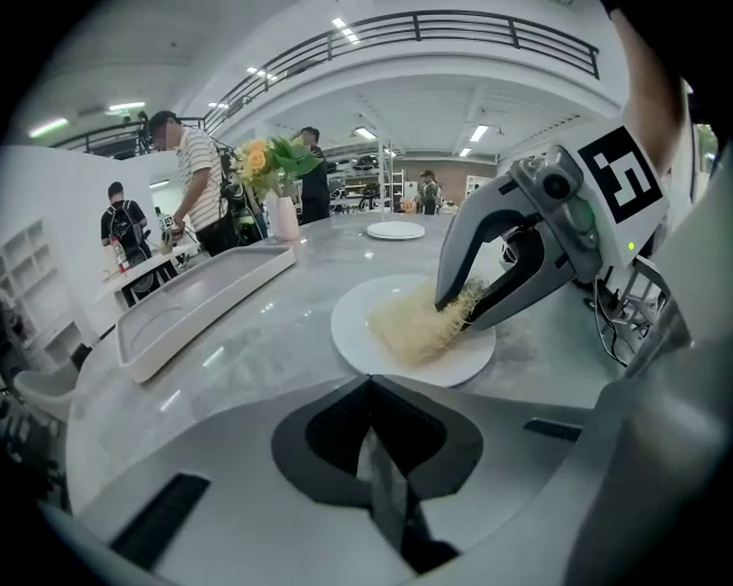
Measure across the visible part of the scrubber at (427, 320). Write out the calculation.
Physical size ≈ 8.4 cm
Opposite edges: (384, 344), (480, 292)
Size in pixels = √((480 - 384)² + (344 - 292)²) = 109 px
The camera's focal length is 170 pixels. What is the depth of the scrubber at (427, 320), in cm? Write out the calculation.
Distance from the camera = focal length × physical size / size in pixels = 170 × 8.4 / 109 = 13.1 cm
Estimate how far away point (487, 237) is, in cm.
12.5
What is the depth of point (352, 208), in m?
2.634
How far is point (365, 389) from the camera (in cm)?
9.6
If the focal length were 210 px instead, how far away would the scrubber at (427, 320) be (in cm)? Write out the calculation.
Distance from the camera = focal length × physical size / size in pixels = 210 × 8.4 / 109 = 16.2 cm
